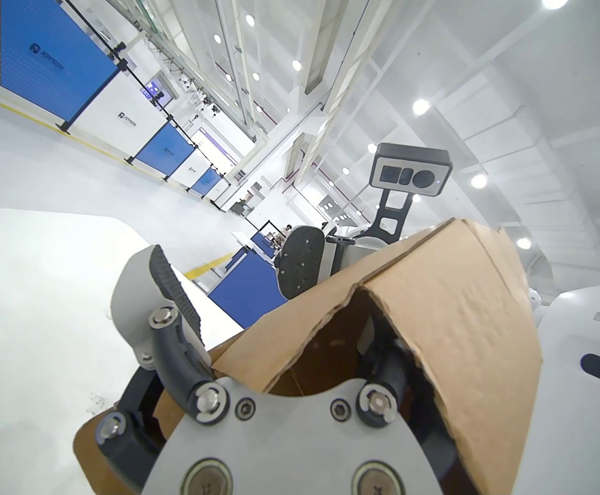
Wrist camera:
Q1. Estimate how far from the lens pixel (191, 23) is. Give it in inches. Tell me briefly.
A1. Pixel (191, 23) has a depth from the camera of 196.4 in.

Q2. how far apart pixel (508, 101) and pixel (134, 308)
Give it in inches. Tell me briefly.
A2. distance from pixel (508, 101) to pixel (134, 308) is roughly 167.0 in

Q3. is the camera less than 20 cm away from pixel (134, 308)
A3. yes

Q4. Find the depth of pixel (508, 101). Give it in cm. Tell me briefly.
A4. The estimated depth of pixel (508, 101) from the camera is 257.8 cm.

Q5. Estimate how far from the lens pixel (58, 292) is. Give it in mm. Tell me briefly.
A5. The distance between the lens and pixel (58, 292) is 281 mm.

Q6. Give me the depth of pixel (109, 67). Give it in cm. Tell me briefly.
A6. Pixel (109, 67) appears at a camera distance of 233.8 cm.

